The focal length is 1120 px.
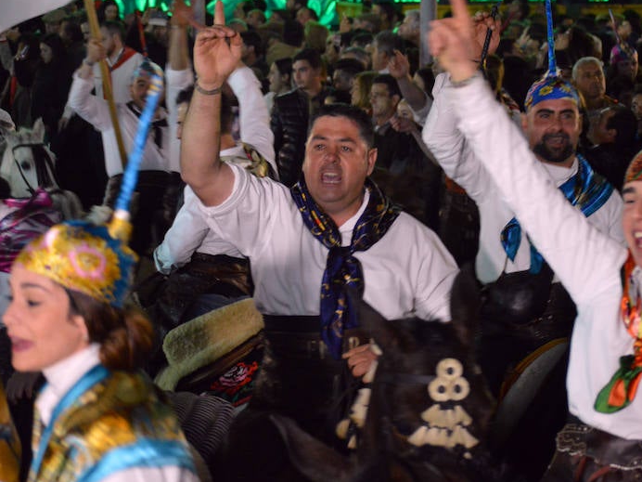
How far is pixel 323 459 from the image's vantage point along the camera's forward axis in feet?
9.50

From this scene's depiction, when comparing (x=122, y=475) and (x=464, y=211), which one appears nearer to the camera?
(x=122, y=475)

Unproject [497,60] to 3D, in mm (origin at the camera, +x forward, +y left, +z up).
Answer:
(7648, -1212, 1234)

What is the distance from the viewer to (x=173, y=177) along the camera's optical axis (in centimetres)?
715

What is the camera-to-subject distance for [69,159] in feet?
29.5

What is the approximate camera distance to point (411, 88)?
23.9ft

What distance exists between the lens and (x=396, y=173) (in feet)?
24.5

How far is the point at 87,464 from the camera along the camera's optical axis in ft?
8.82

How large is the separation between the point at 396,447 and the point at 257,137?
12.7 feet

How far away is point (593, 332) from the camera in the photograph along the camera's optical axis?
3304mm

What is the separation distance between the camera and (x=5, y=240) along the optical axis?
4546mm

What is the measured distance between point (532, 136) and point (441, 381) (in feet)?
9.09

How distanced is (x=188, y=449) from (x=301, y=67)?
239 inches

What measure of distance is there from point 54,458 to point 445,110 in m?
2.89

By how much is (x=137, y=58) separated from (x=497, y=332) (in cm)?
501

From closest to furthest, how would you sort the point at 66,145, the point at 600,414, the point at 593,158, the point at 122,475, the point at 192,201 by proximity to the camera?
the point at 122,475 → the point at 600,414 → the point at 192,201 → the point at 593,158 → the point at 66,145

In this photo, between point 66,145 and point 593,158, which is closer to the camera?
point 593,158

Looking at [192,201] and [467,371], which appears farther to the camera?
[192,201]

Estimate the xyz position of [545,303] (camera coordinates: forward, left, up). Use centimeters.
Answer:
(505, -102, -28)

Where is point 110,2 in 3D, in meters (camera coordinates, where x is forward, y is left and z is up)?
(15.65, 2.93, 3.32)

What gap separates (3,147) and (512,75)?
4507 millimetres

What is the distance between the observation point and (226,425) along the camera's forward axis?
4009 mm

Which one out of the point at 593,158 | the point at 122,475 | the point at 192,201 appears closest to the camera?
the point at 122,475
